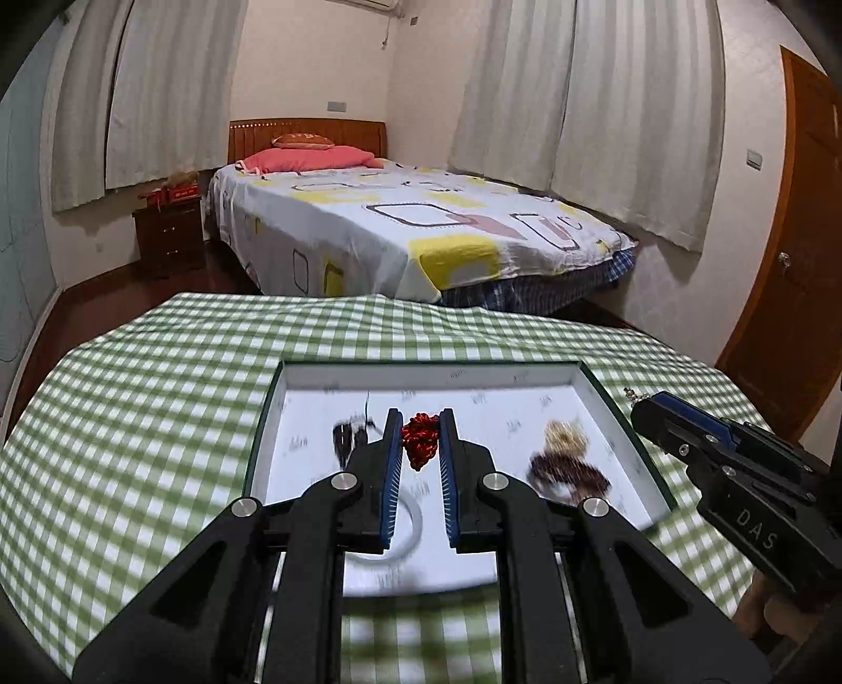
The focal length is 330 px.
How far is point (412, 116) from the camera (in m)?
2.12
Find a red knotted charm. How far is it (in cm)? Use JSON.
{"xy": [419, 433], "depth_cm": 11.7}
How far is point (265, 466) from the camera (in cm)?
20.9
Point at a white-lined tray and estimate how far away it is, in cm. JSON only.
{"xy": [501, 404], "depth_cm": 31.4}
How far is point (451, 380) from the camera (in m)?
0.32
